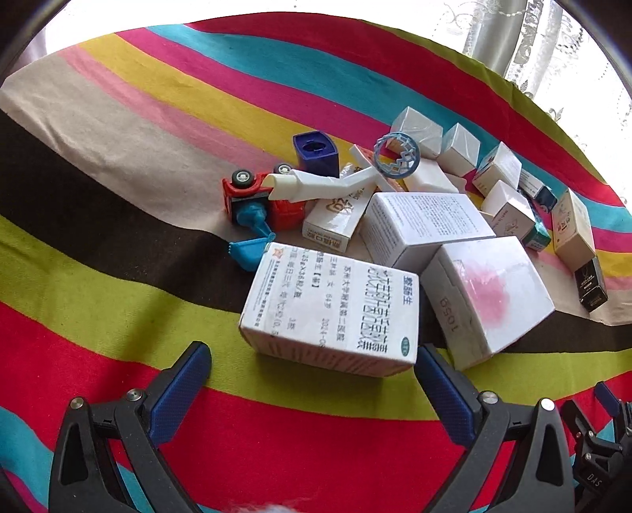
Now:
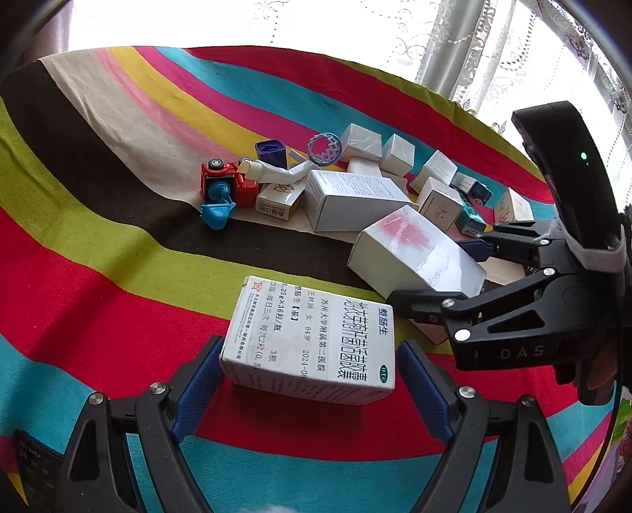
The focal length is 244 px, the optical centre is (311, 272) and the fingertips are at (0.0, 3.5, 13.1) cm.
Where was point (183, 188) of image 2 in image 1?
[201, 208]
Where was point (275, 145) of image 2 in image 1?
[321, 140]
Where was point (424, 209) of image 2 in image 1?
[494, 222]
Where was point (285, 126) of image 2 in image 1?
[326, 109]
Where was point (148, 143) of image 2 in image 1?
[145, 156]
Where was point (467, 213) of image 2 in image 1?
[536, 227]
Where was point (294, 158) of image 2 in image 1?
[346, 159]
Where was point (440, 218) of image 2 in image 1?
[509, 232]
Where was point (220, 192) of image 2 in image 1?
[253, 218]
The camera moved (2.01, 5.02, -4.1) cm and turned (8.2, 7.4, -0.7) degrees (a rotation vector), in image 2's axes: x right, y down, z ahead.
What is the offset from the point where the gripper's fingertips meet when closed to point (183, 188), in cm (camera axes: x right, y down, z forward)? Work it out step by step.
Match in image 1: (201, 208)
Lens distortion: too large to triangulate
Depth by eye ~ 17.9 cm
Right of the camera ~ -10.9 cm
Down from the camera ~ -7.2 cm
Offset = (right, down, depth) - fingertips = (-10.9, -7.2, 17.9) - (0.0, 3.5, 13.1) = (-10.9, -10.7, 4.8) cm
Between the fingers? no
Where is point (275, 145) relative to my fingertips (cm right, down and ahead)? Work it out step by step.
Match in image 1: (321, 140)
Lens distortion: too large to triangulate
Depth by eye ~ 21.0 cm
Right of the camera ~ -3.4 cm
Down from the camera ~ -12.2 cm
Offset = (right, down, depth) - fingertips = (-3.4, -12.2, 21.0) - (0.0, 3.5, 13.1) = (-3.4, -15.7, 7.9) cm
Between the fingers? no
